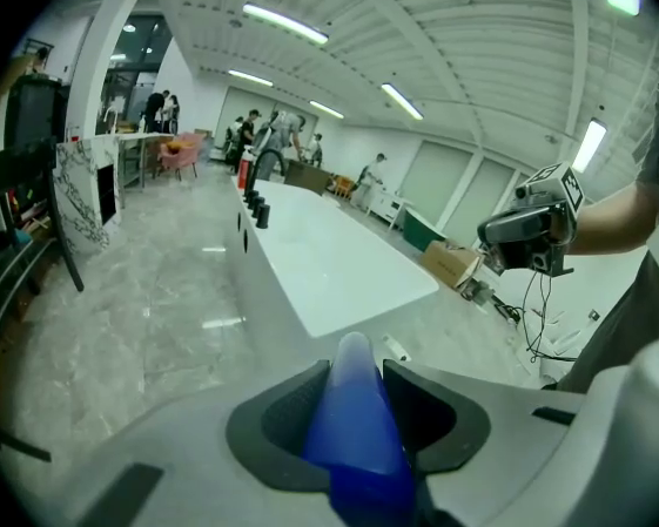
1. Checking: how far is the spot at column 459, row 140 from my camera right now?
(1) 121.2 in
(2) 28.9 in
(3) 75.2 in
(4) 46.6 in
(1)
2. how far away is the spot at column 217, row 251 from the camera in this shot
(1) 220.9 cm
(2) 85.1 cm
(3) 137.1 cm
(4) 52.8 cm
(3)
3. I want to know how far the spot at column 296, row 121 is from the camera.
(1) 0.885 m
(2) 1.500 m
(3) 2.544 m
(3)
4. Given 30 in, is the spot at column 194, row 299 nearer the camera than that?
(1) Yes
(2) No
(2)
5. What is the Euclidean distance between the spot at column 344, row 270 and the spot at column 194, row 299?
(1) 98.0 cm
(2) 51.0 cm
(1)
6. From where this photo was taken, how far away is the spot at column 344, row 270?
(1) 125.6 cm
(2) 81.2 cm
(1)
